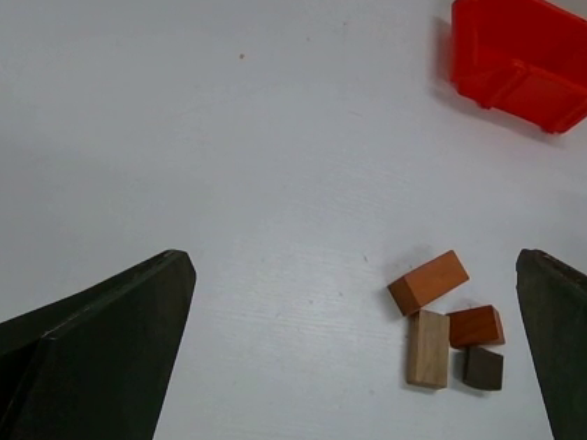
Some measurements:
Operator: Compute the depth of the orange-brown block at (x=432, y=280) in camera coordinates. [cm]
Robot: 45.4 cm
Operator: How much left-right adjustment before the fingers are lined up with the orange-brown block at (x=432, y=280) in cm?
Robot: 5.6 cm right
Operator: The gripper needs to line up with the small dark brown block at (x=482, y=375); what side-to-side move does that take in cm?
Robot: 9.7 cm right
